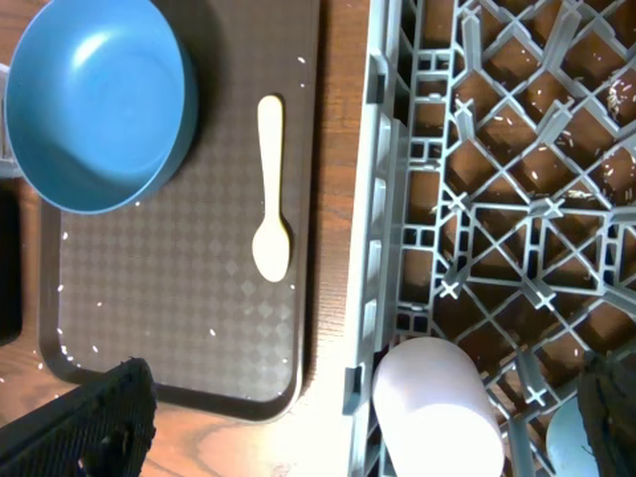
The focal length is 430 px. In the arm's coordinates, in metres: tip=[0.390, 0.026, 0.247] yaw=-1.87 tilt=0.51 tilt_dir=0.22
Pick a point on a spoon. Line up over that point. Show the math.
Spoon: pixel (272, 244)
Going straight down, the gripper lands at: (443, 288)
Offset right in the picture ≈ -0.148 m
Offset up in the picture ≈ 0.031 m
Picture right, in the arm's axes = (cos(yaw), sin(yaw)) = (cos(-1.87), sin(-1.87)) = (-0.295, -0.956)
Picture up, in the arm's axes = (-sin(yaw), cos(yaw)) = (0.956, -0.295)
Move = offset right * picture right + offset up * picture up = -0.148 * (-0.295, -0.956) + 0.031 * (0.956, -0.295) = (0.073, 0.132) m
New position = tip + move = (0.390, 0.026) + (0.073, 0.132) = (0.463, 0.158) m
Distance to move = sqrt(0.073^2 + 0.132^2) = 0.151 m
Already lined up (within 0.02 m)? 0.151 >= 0.02, so no
